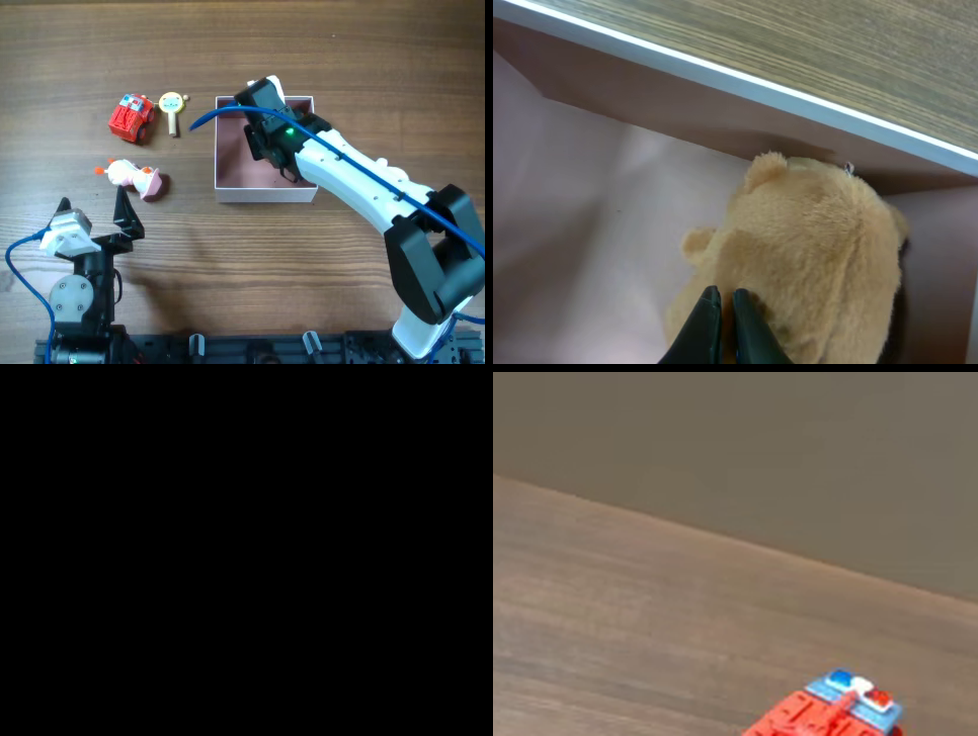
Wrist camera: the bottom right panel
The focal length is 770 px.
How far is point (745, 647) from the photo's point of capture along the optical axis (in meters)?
0.485

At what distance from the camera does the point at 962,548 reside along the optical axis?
59.8 cm

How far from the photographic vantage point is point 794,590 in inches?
22.54

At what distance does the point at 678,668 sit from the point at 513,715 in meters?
0.101

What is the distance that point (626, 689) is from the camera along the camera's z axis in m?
0.423

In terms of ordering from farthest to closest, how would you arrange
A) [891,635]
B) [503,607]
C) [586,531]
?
[586,531] > [891,635] > [503,607]

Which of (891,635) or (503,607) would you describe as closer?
(503,607)

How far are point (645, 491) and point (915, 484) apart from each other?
216 mm

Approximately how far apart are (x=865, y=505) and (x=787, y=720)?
0.321 metres

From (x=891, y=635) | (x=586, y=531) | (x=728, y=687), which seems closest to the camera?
(x=728, y=687)

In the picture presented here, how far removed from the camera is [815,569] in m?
0.611

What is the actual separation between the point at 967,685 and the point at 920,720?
0.066 m

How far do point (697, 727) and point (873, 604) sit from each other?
221 mm

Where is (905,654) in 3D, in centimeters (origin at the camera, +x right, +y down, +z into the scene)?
(11.7, 6.9, 51.4)

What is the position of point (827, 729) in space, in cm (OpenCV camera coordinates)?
(3.8, 7.2, 30.8)

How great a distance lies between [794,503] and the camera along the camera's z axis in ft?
2.016

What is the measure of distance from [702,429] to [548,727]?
29.8cm

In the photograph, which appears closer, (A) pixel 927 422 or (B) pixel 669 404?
(A) pixel 927 422

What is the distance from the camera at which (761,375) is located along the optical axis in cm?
58.3

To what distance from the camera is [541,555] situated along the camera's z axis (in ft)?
1.800

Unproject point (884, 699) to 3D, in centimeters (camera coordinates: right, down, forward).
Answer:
(6.7, 6.5, 33.7)

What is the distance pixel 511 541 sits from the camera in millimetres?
559

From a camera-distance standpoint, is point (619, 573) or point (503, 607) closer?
point (503, 607)
